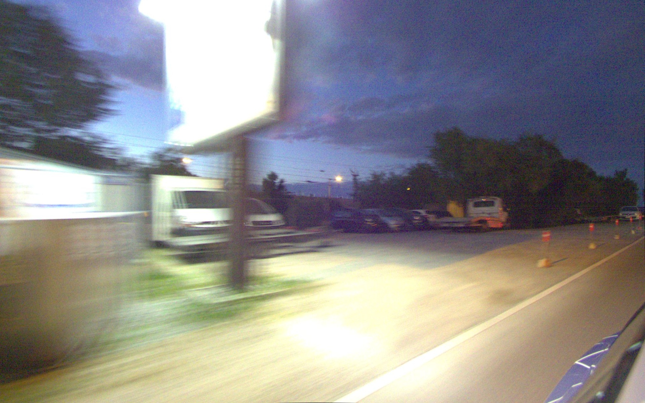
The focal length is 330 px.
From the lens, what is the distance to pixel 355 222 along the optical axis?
19561 millimetres

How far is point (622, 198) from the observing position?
4219cm

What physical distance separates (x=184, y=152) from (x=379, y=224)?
542 inches

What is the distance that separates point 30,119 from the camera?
1257 centimetres

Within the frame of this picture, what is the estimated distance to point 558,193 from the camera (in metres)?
29.8

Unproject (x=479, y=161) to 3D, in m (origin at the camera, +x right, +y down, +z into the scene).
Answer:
(11.55, -2.52, 23.93)

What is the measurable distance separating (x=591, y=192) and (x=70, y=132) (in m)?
42.1

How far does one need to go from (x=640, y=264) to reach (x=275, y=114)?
32.1ft

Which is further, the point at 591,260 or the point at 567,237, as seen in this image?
the point at 567,237

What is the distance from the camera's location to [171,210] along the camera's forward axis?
11.2 meters

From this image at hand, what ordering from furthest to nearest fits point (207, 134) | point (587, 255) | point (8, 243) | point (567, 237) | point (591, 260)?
1. point (567, 237)
2. point (587, 255)
3. point (591, 260)
4. point (207, 134)
5. point (8, 243)

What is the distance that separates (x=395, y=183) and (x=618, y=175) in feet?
121

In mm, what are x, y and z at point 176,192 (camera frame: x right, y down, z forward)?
(-4750, -162, 11175)

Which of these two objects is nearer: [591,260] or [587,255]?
[591,260]

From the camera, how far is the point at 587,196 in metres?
33.7

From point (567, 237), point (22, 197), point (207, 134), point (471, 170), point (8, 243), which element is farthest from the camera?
point (471, 170)

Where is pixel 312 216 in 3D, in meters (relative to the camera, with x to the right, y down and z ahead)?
(-0.39, 1.21, 21.78)

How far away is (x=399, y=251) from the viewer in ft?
35.8

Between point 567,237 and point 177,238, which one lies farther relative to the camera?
point 567,237

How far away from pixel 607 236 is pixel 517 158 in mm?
9366

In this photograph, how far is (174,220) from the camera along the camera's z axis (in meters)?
10.9

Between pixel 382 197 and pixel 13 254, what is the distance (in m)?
24.0

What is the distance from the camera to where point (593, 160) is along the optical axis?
2751 centimetres
